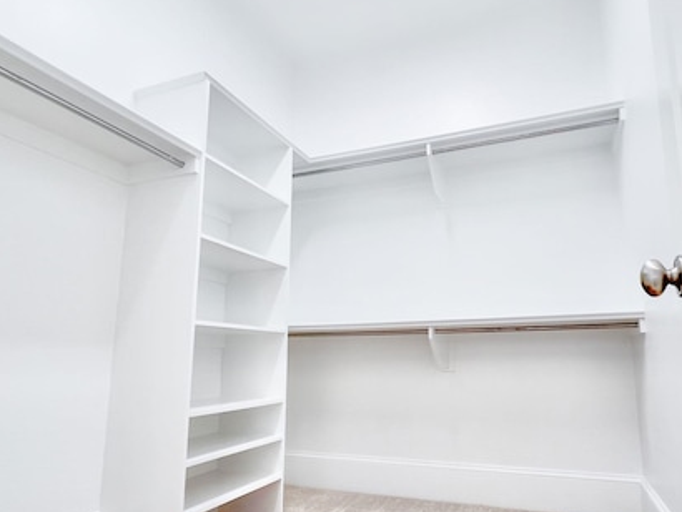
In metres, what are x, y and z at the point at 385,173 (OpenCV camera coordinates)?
(0.29, -0.47, 2.47)

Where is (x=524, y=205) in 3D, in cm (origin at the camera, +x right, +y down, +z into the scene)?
(101, -27, 215)

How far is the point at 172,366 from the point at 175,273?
1.10 feet

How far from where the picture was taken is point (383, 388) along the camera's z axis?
89.3 inches

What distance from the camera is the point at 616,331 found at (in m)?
1.79

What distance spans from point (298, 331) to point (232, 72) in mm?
1520

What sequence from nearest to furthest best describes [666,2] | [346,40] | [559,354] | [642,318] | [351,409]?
[666,2], [642,318], [559,354], [351,409], [346,40]

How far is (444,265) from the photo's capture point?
7.49 ft

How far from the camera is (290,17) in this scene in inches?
108

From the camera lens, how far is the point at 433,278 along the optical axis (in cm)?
230

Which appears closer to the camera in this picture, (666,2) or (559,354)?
(666,2)

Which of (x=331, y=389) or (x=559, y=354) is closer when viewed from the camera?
(x=559, y=354)

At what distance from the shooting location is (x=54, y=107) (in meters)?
1.49

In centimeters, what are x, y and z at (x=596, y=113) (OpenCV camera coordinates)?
(116, -63, 176)

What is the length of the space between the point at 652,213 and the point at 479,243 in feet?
3.12

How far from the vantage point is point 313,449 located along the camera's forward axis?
2.37 meters

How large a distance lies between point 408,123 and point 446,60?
44 centimetres

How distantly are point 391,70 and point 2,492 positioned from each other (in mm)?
2709

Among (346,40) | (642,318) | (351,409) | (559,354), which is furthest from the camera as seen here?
(346,40)

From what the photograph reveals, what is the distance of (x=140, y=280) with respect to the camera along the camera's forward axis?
5.65 ft

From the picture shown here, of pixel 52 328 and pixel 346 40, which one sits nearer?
pixel 52 328

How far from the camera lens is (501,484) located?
6.01 feet

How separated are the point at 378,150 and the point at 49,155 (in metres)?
1.34
